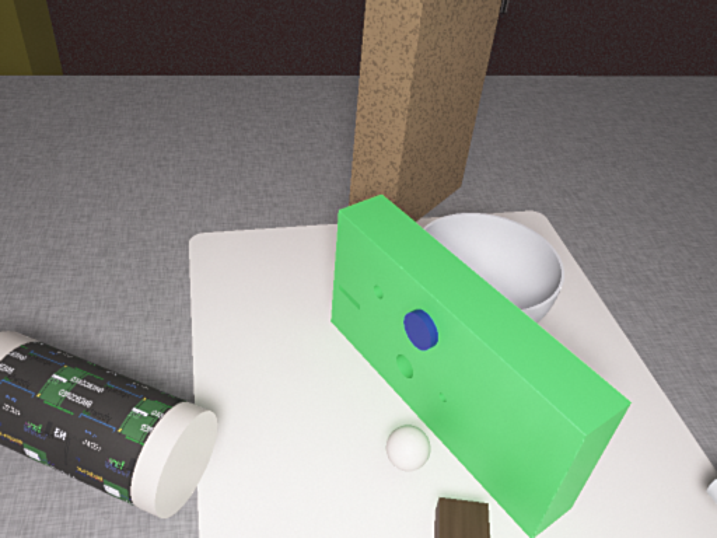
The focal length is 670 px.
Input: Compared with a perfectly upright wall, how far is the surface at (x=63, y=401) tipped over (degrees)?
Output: 71
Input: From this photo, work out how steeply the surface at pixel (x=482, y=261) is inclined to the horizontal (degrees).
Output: 56
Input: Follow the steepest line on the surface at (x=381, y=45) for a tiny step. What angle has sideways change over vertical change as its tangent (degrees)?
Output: 0
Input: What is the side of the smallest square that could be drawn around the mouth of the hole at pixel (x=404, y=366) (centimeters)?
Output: 2
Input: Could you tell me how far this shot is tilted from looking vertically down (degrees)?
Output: 48
